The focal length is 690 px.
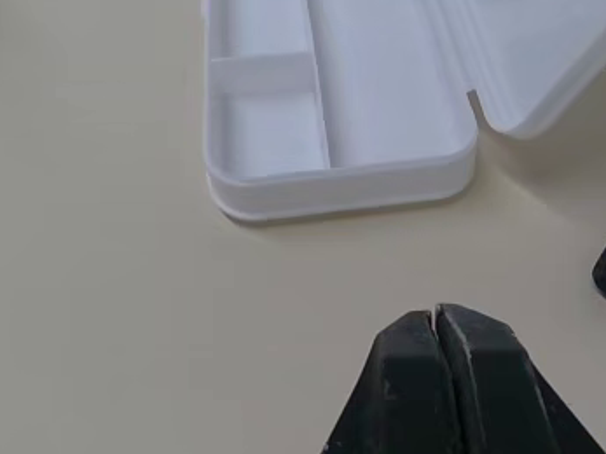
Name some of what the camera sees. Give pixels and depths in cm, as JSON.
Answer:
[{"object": "case", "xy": [344, 51], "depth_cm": 26.3}]

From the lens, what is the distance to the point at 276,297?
196mm

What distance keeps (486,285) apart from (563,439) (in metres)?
0.133

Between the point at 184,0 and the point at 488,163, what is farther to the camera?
the point at 184,0

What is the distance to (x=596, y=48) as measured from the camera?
0.183 m

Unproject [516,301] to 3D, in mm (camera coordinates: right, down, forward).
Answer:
(61, 21, 191)

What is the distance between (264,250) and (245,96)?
0.224ft

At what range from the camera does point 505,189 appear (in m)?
0.217

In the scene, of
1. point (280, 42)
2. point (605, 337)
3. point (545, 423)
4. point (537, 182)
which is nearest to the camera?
point (545, 423)

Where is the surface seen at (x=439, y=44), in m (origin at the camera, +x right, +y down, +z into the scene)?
(0.052, -0.069, 0.259)

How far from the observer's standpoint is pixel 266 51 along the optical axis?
0.266m

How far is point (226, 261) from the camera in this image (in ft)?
0.670

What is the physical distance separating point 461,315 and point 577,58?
0.421 ft

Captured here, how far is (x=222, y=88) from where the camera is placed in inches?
9.84

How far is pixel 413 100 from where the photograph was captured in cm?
24.3

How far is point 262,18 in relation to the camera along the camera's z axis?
0.919ft

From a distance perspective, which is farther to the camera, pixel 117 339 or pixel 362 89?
pixel 362 89

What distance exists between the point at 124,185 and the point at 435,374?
16.8 cm
